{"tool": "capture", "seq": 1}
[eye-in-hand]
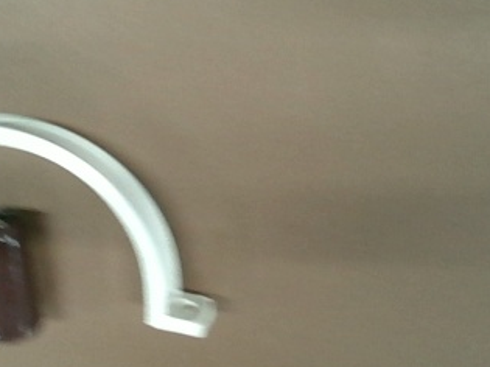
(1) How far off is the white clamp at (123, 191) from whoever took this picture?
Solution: 10.3 inches
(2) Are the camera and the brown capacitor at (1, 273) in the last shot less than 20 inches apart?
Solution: Yep
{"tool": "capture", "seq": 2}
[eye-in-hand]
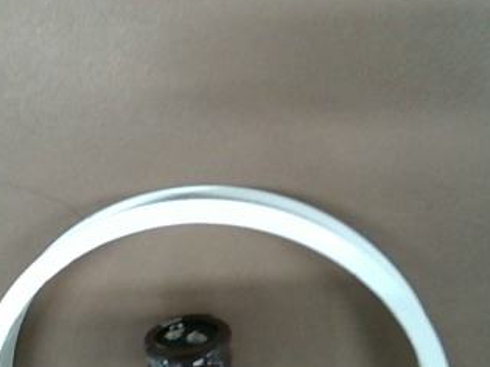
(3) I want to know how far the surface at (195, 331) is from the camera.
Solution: 7.9 inches
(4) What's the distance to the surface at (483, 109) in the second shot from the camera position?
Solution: 7.7 inches
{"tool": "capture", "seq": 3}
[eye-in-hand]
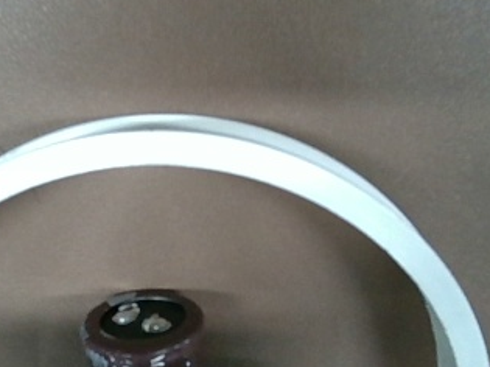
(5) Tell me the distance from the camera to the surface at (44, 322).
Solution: 6.2 inches
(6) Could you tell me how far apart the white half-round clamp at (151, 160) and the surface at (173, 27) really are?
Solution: 1.4 inches
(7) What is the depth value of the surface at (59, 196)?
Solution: 5.8 inches
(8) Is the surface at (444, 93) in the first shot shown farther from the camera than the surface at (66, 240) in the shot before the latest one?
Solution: Yep
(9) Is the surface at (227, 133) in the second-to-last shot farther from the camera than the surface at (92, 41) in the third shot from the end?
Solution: Nope
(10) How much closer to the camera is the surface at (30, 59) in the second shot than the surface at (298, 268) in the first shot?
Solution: 4.0 inches
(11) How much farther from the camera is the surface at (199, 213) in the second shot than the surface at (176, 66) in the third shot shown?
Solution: 1.5 inches
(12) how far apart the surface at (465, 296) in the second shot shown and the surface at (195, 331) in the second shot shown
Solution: 3.6 inches
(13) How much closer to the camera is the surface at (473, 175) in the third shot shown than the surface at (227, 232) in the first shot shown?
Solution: 5.3 inches
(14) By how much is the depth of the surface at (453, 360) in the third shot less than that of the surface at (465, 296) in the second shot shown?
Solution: 2.6 inches
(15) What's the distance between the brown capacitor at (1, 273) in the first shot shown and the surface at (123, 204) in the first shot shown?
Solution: 2.8 inches
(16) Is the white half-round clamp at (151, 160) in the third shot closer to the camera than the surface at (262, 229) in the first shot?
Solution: Yep
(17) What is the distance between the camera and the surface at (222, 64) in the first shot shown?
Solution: 10.2 inches
